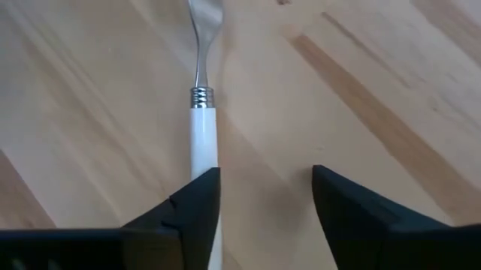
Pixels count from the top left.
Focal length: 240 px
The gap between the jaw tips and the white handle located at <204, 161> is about 0.029 meters.
